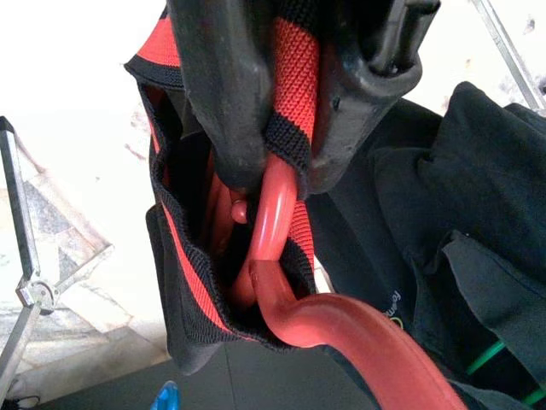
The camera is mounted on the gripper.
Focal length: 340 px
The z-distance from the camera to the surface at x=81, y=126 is 0.789 m.
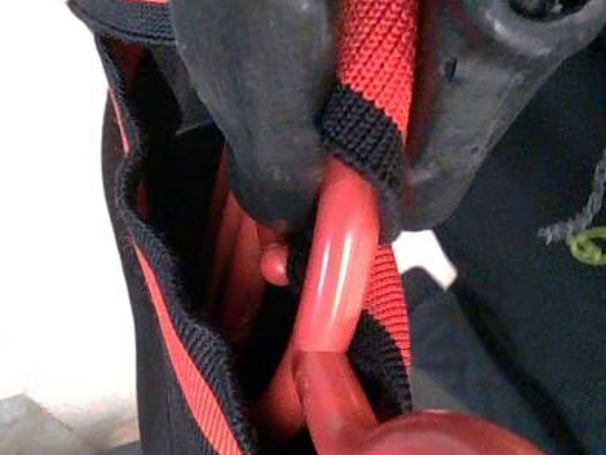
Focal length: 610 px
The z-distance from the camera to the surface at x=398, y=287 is 0.079 m.
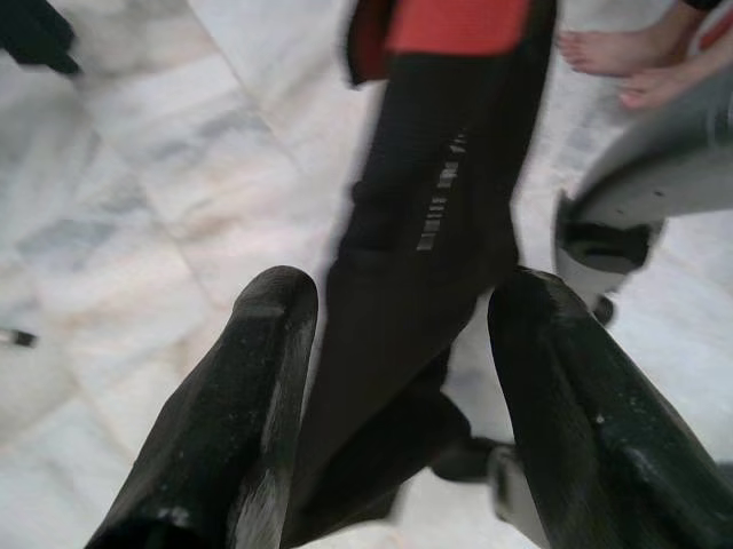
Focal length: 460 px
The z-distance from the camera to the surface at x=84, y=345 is 0.824 m.
